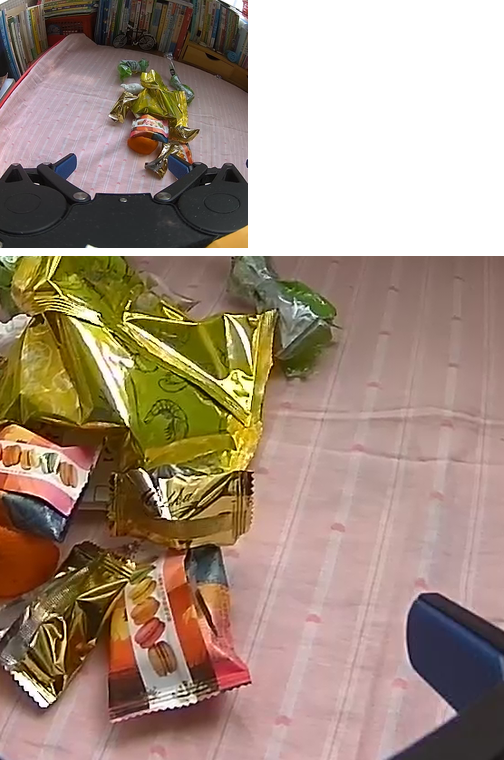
Operator: Guess how far the surface at (x=390, y=323) is from the lens. Round it.
Robot: 16 in.
Operator: How far does the surface at (x=151, y=331) lie from the point of view of this shot? Round it.
Robot: 14 in.
Operator: is the surface at (x=16, y=288) further away than 20 in from cam
Yes or no?
Robot: No.
